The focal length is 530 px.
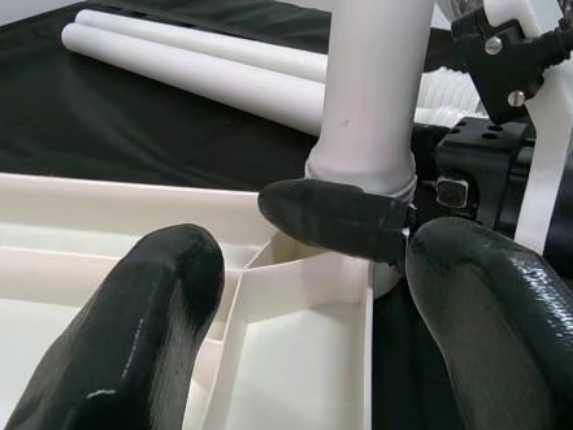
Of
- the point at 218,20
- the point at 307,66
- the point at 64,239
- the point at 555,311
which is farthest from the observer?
the point at 218,20

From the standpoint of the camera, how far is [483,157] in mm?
187

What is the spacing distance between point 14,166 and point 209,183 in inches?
5.03

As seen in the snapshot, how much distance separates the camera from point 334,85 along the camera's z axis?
0.21m

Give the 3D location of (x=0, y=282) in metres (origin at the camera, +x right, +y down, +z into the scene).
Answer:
(-0.128, 0.030, 0.234)

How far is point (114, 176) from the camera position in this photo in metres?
0.32

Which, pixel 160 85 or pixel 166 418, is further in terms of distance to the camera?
pixel 160 85

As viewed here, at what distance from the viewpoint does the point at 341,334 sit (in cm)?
21.2

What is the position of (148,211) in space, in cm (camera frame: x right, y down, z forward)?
(-6.6, -0.2, 25.3)

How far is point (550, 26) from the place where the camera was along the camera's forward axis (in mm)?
164

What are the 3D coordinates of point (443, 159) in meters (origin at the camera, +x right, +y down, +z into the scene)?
(0.057, -0.020, 0.196)

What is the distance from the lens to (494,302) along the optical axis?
71 mm

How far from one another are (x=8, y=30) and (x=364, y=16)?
1.517ft

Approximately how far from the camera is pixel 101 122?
381mm

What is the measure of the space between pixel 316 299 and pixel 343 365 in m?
0.03

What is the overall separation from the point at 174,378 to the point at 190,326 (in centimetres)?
1.1

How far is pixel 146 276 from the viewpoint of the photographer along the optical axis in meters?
0.07

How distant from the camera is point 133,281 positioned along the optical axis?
0.07 metres

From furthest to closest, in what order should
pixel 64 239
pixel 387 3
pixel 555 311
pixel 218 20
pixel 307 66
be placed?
pixel 218 20, pixel 307 66, pixel 64 239, pixel 387 3, pixel 555 311

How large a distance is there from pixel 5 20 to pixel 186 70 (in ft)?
0.82

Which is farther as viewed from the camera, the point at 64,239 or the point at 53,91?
the point at 53,91

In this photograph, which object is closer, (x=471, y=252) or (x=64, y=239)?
(x=471, y=252)
